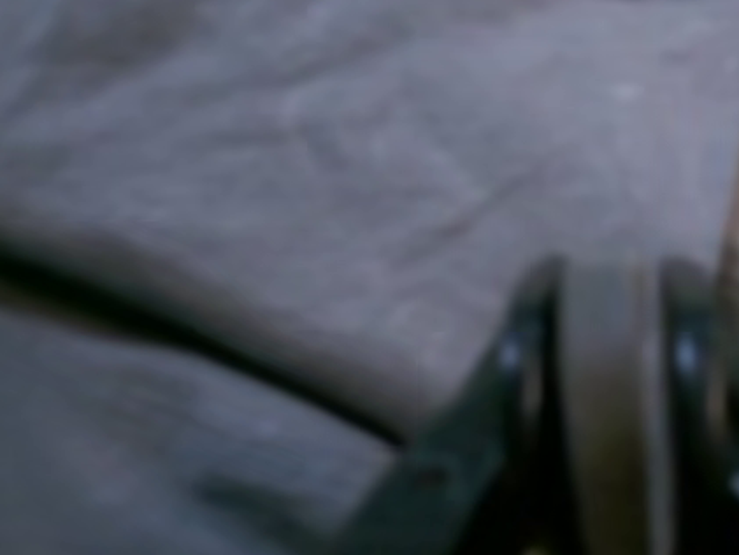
Along the camera's viewing axis, the shirt at 222,208 is 21.3 centimeters out.
In the depth comparison of the surface at 113,169 and the surface at 625,169, the closer one is the surface at 625,169.
A straight line from the surface at 178,213 to the shirt at 222,208 would be 0.9 centimeters long.
